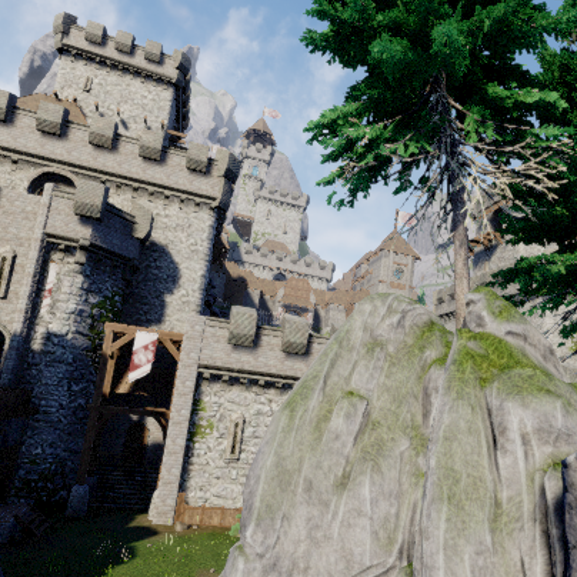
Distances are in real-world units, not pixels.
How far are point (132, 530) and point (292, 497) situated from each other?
20.5 m

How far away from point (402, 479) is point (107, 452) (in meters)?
28.2

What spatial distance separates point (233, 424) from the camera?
24.8m

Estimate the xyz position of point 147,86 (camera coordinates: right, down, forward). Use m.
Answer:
(-13.11, -18.91, 47.47)

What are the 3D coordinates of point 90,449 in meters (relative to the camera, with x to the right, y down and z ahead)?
(-9.99, 8.31, 23.69)

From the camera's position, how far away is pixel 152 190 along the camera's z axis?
32596mm

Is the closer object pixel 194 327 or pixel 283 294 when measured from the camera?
pixel 194 327

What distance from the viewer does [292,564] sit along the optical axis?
4.13 m

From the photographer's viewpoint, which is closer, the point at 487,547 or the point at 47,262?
the point at 487,547

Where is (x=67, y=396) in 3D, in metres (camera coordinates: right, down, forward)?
(-11.97, 6.07, 25.92)

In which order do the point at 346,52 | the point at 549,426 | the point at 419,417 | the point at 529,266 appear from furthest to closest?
1. the point at 529,266
2. the point at 346,52
3. the point at 419,417
4. the point at 549,426

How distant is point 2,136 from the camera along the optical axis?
3120 cm

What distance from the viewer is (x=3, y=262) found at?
26083 mm

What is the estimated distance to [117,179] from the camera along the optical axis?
3231 cm

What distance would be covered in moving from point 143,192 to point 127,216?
4.24 metres

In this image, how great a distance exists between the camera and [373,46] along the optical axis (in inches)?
285

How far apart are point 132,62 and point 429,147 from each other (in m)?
46.3

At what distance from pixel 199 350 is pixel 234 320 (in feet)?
8.12

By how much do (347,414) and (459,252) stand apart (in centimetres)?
442

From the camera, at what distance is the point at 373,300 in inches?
279

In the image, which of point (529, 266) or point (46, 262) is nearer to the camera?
point (529, 266)

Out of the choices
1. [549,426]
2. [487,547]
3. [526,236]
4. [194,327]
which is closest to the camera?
[487,547]

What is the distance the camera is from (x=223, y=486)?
2409cm
